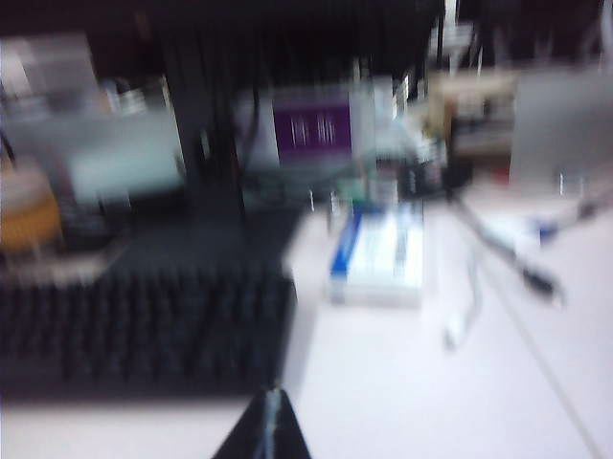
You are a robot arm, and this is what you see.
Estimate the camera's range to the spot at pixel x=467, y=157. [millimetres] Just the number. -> 707
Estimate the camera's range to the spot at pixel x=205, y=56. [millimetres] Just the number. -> 529
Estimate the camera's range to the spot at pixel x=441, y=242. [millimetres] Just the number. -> 540
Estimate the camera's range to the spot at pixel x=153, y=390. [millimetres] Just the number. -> 330
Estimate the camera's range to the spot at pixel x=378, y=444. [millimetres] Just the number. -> 290
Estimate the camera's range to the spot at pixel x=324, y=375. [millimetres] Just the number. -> 351
